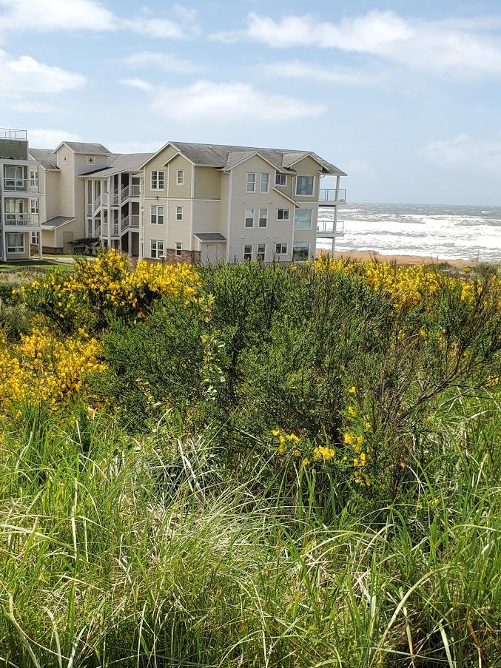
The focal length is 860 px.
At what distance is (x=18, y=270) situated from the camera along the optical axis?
47289 mm

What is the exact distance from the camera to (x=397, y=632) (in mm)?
3987

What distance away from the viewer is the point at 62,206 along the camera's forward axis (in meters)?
65.3

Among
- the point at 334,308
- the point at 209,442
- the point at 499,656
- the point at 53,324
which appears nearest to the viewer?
the point at 499,656

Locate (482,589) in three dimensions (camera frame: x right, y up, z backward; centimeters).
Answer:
(109, -121, -404)

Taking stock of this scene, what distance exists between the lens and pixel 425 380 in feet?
19.4

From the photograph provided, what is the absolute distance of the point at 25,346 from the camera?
998 cm

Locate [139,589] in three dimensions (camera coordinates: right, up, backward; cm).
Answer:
(-50, -116, -378)

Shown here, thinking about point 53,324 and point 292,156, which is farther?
point 292,156

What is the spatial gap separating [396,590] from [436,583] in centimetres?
22

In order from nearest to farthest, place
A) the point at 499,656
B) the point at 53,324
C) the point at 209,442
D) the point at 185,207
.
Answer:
the point at 499,656 < the point at 209,442 < the point at 53,324 < the point at 185,207

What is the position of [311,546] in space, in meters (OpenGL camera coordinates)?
(0.31, -1.05, -4.17)

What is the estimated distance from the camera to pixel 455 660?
3.95 metres

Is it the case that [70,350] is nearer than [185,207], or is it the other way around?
[70,350]

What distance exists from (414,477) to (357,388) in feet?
2.50

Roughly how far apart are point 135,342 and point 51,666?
14.5 feet

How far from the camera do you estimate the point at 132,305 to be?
1273 cm

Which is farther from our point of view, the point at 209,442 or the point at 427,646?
the point at 209,442

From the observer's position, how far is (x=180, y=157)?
51555 millimetres

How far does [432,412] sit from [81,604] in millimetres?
3221

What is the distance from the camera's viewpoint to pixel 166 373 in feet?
23.2

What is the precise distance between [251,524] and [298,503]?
30cm

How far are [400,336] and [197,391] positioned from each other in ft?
6.12
